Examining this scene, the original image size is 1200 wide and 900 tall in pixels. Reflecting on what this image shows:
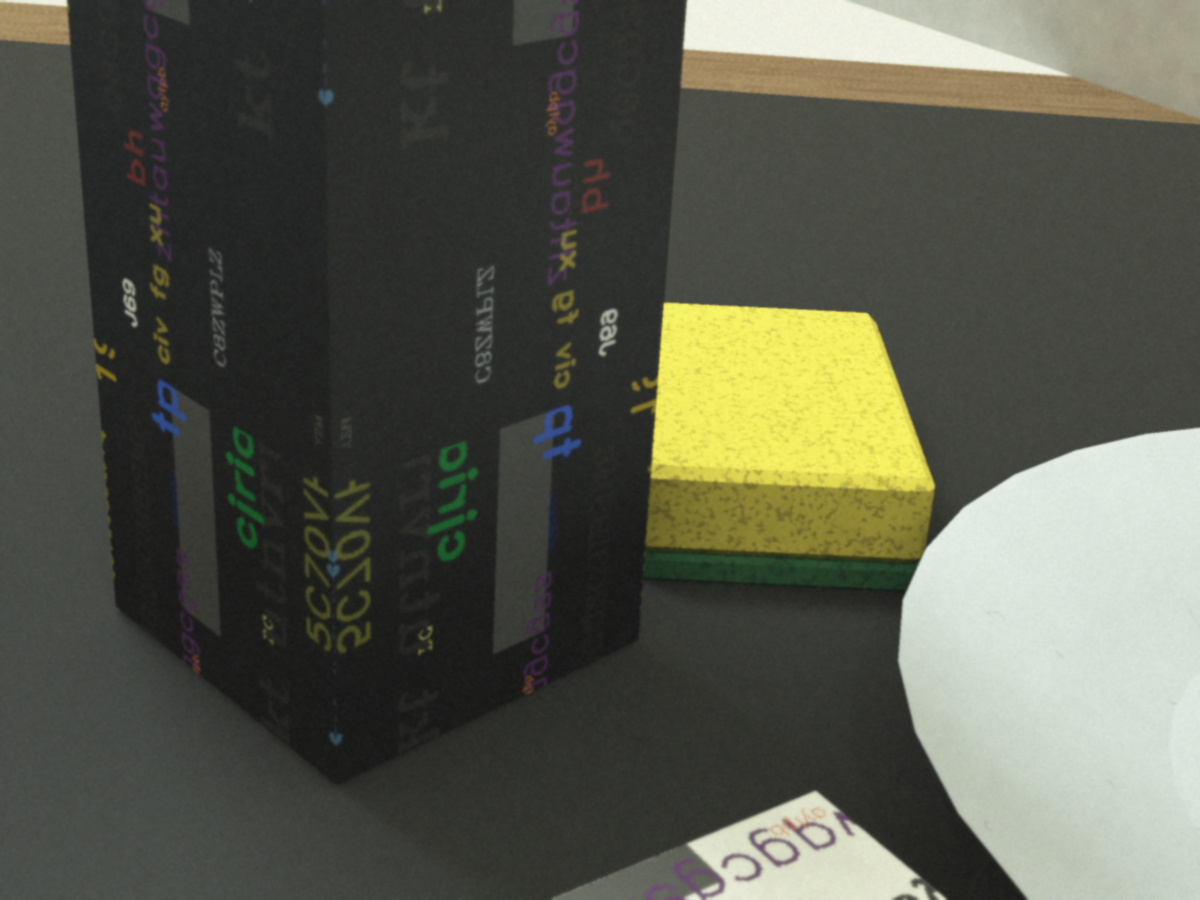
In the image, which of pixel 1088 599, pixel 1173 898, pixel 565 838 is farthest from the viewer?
pixel 1088 599

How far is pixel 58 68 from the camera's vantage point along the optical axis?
643 mm

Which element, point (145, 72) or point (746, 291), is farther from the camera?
point (746, 291)

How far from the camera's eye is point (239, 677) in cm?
29.3

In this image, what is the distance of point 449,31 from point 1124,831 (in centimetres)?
15.3

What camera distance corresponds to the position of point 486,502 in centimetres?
27.9

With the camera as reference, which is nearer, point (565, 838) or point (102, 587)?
point (565, 838)

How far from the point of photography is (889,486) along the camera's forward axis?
33.2 centimetres

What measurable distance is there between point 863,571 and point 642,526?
0.05 m

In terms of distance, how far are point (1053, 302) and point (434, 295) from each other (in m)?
0.28

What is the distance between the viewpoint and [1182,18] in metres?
4.27

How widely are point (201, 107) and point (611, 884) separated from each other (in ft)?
0.40

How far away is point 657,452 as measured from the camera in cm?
33.6

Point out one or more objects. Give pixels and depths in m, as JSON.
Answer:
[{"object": "sponge", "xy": [783, 453], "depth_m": 0.339}]

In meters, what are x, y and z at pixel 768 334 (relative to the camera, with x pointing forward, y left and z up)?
(0.391, -0.037, 0.026)

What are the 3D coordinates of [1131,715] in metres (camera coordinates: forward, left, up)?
(0.298, -0.090, -0.045)

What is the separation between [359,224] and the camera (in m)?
0.24

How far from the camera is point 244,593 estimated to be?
283mm
